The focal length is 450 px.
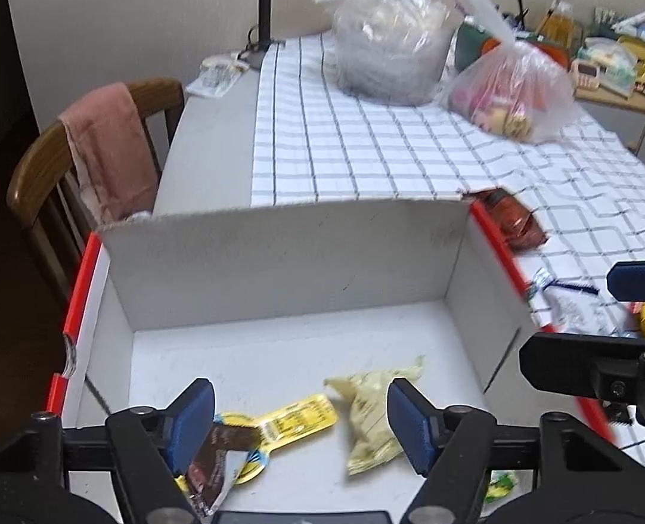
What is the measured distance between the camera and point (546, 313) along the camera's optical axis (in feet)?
1.26

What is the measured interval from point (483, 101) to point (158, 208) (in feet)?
1.67

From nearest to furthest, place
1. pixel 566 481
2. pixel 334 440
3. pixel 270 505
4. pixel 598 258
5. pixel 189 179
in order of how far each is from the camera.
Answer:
pixel 566 481
pixel 270 505
pixel 334 440
pixel 598 258
pixel 189 179

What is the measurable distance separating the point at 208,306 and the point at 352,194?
0.781ft

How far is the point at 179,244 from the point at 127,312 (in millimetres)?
81

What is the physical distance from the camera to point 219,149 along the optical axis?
1.911 ft

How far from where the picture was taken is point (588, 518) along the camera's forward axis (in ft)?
0.17

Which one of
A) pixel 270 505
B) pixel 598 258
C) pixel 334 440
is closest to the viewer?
pixel 270 505

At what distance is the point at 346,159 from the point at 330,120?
0.12m

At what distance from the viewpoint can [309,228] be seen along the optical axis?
316 millimetres

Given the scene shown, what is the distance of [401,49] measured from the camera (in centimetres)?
65.6

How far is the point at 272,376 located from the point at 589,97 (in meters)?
0.94

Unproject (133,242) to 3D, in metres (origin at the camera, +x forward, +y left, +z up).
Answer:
(0.293, 0.132, 0.015)

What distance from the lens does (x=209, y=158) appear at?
564 millimetres

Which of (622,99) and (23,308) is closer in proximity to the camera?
(622,99)

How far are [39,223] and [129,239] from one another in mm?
378

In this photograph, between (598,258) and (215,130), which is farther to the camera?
(215,130)

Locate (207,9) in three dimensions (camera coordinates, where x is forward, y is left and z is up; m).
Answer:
(0.895, 0.259, 0.590)

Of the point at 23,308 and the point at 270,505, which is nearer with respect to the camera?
the point at 270,505

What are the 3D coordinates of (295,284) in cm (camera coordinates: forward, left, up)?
(34.6, 2.1, -1.7)

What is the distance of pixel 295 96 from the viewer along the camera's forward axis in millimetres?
724

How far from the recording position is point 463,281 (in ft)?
1.14

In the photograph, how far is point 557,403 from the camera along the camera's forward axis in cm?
22.5
